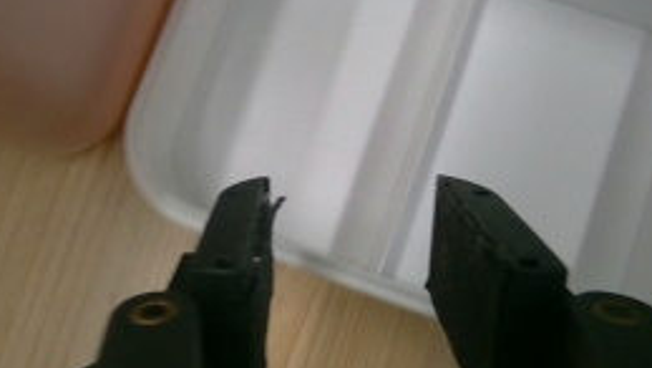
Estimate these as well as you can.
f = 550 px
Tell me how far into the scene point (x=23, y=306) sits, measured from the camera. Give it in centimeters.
16.9 cm
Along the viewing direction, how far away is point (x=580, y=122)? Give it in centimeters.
18.0 cm
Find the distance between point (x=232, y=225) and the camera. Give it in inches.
3.5 in
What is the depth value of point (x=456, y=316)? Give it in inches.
3.6 in
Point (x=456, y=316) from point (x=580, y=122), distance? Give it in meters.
0.114 m
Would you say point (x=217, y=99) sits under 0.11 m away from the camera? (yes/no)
No
